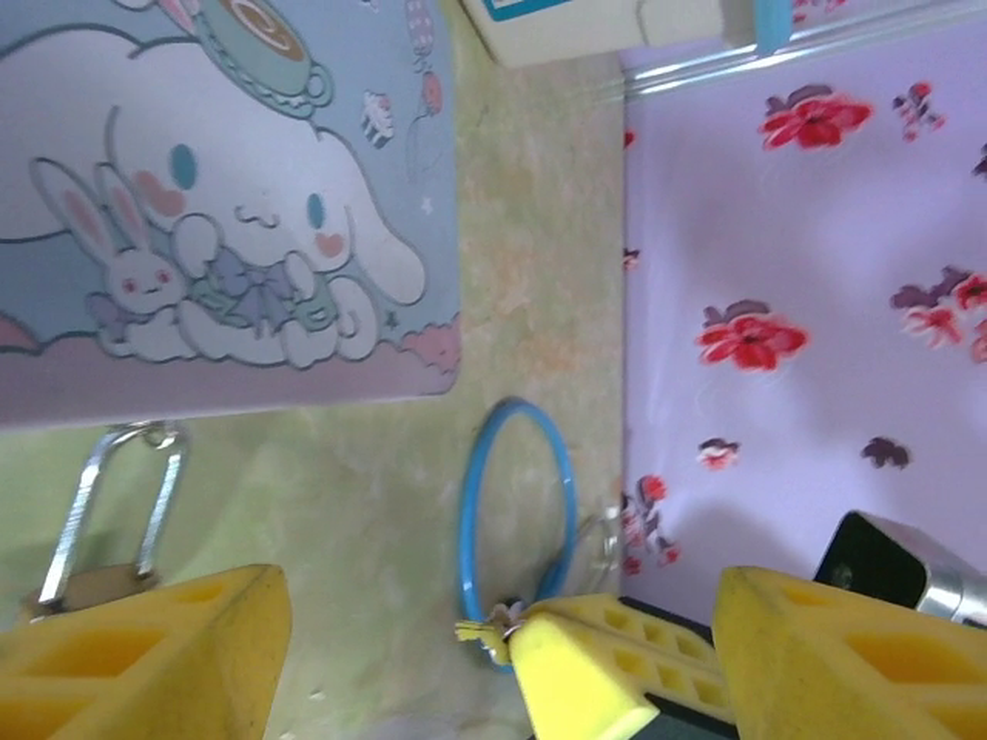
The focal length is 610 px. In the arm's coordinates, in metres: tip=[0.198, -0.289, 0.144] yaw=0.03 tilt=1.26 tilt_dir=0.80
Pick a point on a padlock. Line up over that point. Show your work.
Padlock: pixel (97, 583)
Where the gripper would land: (24, 529)
Error right in the picture ≈ 0.011 m
Error up in the picture ≈ -0.012 m
Picture right, in the arm's axes = (cos(yaw), sin(yaw)) = (cos(0.03), sin(0.03)) = (1.000, 0.030)
Picture up, in the arm's axes = (-sin(yaw), cos(yaw)) = (-0.030, 1.000)
Move = error right · picture right + error up · picture up = 0.011 · (1.000, 0.030) + (-0.012) · (-0.030, 1.000) = (0.011, -0.012) m
Target = tip + move = (0.198, -0.289) + (0.011, -0.012) = (0.209, -0.301) m
Length of the move = √(0.011² + (-0.012)²) = 0.016 m
Lined up to begin with (within 0.02 m)? 0.016 < 0.02, so yes
